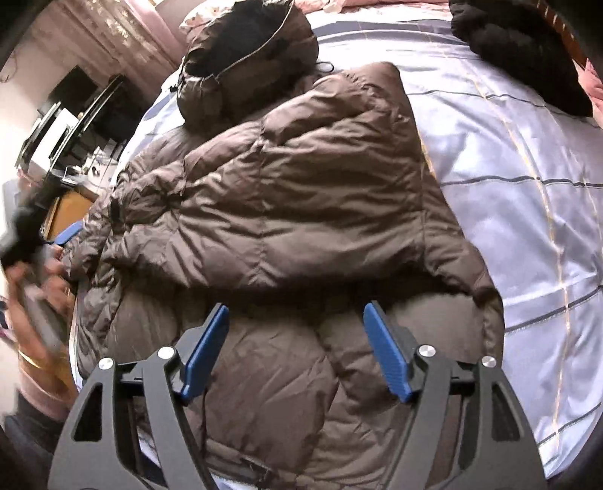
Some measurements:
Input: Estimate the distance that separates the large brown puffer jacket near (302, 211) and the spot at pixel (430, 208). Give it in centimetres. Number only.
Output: 10.2
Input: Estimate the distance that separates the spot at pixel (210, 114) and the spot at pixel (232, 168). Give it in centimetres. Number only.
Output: 16.2
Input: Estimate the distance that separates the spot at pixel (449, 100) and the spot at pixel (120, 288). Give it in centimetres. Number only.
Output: 53.4
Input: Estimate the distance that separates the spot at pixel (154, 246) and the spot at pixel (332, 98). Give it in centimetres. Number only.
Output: 24.3
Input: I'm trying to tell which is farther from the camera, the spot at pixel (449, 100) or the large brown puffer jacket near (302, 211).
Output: spot at pixel (449, 100)
